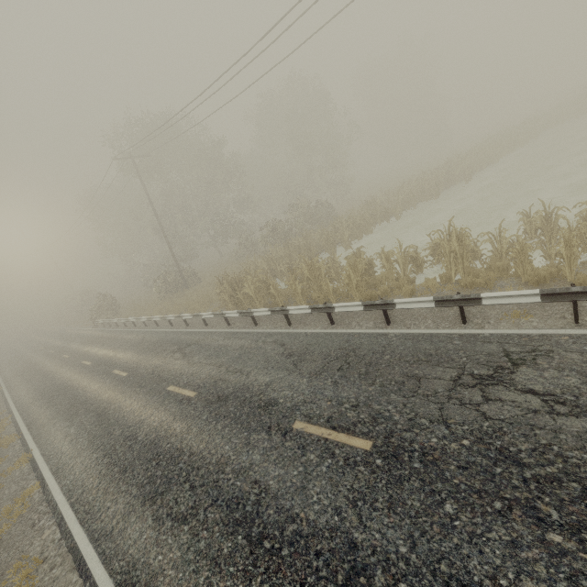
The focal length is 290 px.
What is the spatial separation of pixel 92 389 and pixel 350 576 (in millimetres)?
13432

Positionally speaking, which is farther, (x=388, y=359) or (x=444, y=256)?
(x=444, y=256)

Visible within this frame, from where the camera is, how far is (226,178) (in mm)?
31188

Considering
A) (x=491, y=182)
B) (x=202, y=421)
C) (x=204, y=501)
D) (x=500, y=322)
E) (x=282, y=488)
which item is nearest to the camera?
(x=282, y=488)

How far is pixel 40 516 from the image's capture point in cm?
708

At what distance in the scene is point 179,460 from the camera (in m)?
6.60

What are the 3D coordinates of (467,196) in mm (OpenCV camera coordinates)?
(12399, -6903, 20938)

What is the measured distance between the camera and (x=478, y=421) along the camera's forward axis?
184 inches

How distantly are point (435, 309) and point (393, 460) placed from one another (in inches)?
202

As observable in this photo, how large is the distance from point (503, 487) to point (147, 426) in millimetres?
8436

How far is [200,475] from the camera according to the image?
5957mm

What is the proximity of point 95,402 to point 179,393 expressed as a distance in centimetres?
474

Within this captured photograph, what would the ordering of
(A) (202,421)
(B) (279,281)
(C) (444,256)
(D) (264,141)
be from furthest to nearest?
(D) (264,141) → (B) (279,281) → (C) (444,256) → (A) (202,421)

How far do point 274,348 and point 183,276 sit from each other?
1950 centimetres

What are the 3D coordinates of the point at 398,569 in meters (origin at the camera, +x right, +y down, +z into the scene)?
(1.23, 3.23, 3.44)

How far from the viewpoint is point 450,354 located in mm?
6324

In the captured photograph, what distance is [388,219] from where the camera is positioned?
21.5 metres

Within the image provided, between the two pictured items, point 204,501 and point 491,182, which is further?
point 491,182

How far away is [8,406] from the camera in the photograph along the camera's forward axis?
1614cm

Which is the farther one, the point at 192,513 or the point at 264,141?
the point at 264,141

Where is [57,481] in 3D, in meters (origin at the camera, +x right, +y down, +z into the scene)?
(-6.37, 5.06, 7.92)
